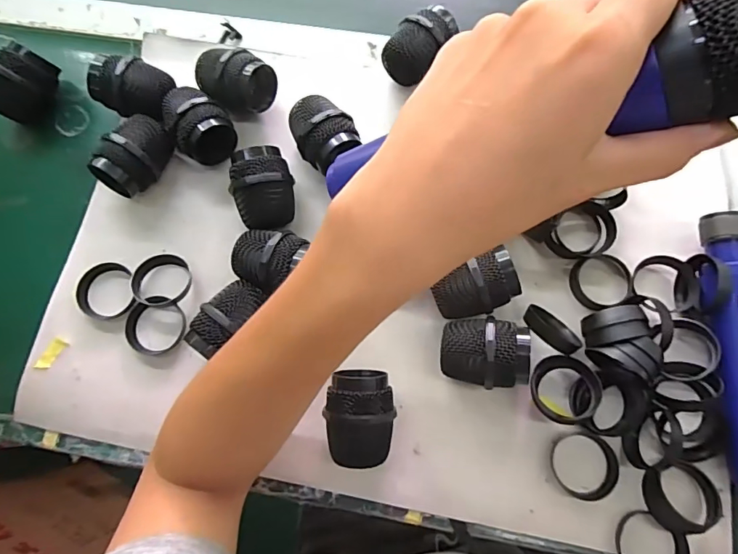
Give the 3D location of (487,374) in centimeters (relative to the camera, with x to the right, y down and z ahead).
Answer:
(7.8, 6.4, 30.9)

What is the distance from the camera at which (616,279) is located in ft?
1.174

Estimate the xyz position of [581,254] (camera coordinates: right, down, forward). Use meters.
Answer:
(0.163, -0.017, 0.356)

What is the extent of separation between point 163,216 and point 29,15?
0.256 m

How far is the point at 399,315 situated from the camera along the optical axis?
36.1 centimetres

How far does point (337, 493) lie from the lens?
340mm

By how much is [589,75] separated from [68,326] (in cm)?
38.6

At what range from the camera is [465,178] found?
150 mm

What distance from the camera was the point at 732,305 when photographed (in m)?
0.323

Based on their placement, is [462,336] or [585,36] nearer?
[585,36]

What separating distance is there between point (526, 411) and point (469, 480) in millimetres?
64

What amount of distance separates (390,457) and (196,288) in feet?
0.641

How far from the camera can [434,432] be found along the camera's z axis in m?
0.346

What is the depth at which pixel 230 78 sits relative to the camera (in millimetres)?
355

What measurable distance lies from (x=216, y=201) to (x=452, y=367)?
0.230 metres

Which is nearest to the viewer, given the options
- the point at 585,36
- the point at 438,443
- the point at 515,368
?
the point at 585,36

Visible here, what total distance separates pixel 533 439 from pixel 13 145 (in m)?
0.489

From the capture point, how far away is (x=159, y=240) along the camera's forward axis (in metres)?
0.380

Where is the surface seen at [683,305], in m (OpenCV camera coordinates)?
(0.236, 0.021, 0.351)

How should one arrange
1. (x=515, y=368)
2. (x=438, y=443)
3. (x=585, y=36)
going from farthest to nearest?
(x=438, y=443), (x=515, y=368), (x=585, y=36)

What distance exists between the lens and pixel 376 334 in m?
0.358

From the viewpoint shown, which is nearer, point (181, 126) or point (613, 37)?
point (613, 37)

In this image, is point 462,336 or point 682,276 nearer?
point 462,336
